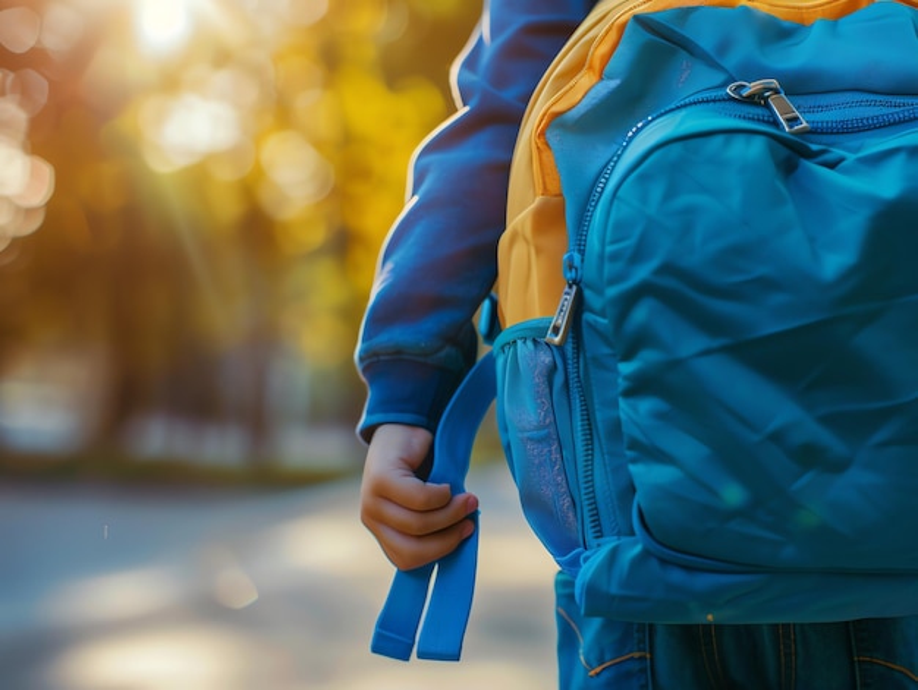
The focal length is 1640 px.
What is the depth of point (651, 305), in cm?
85.2
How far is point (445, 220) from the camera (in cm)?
105.5
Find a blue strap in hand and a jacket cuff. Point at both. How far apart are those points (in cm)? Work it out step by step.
Blue strap in hand: at (452, 564), depth ≈ 102.4 cm
Jacket cuff: at (405, 394), depth ≈ 106.1 cm
Offset in the image plane ≈ 11.0 cm
Depth offset = 106.1 - 102.4 = 3.7 cm
Distance = √(offset in the image plane² + depth offset²) = √(11.0² + 3.7²) = 11.6 cm
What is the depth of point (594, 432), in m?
0.91
